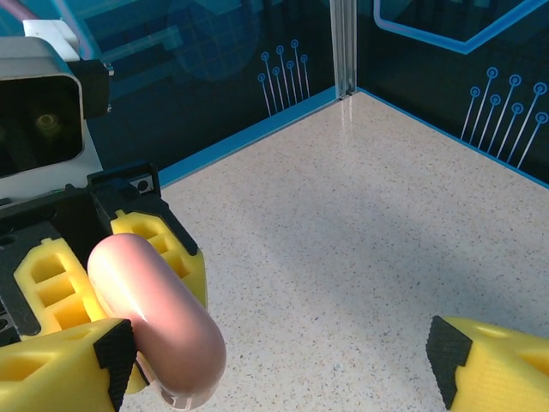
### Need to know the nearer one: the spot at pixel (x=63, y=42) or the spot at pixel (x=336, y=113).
spot at pixel (x=63, y=42)

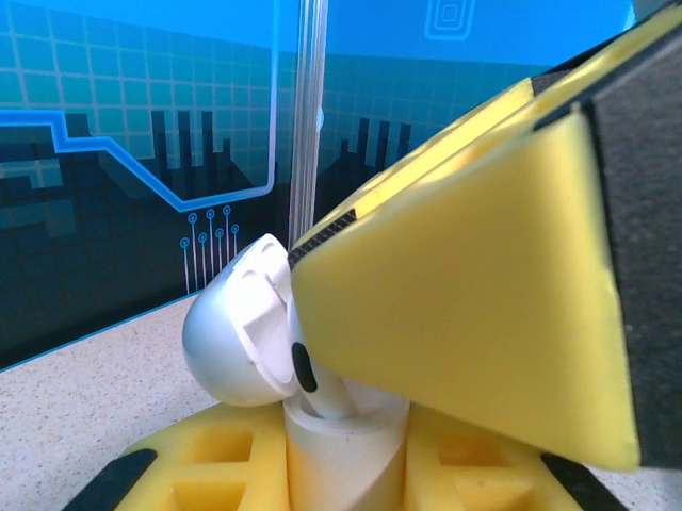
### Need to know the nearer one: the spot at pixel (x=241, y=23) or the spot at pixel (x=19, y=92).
spot at pixel (x=19, y=92)

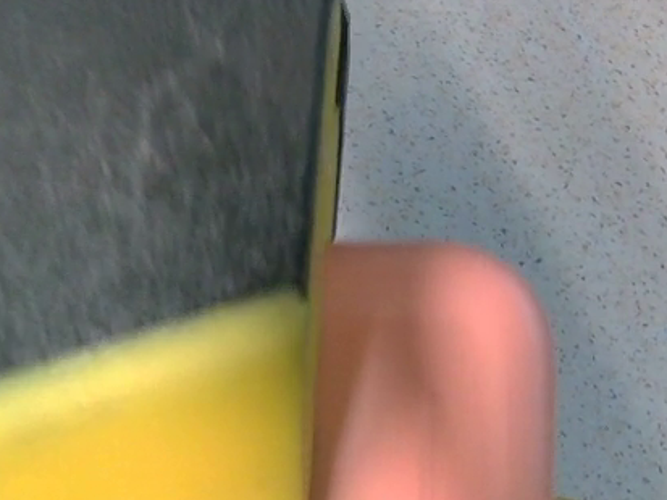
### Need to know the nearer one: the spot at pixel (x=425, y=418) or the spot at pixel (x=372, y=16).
spot at pixel (x=425, y=418)

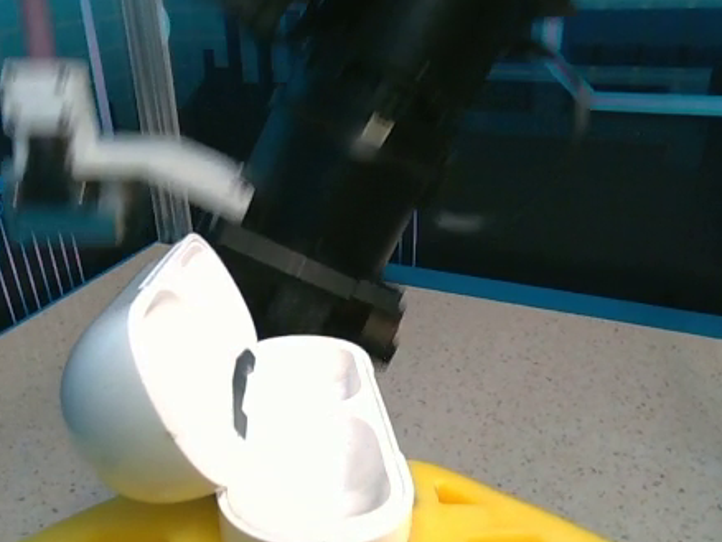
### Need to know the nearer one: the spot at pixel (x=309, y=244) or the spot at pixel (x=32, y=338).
spot at pixel (x=309, y=244)

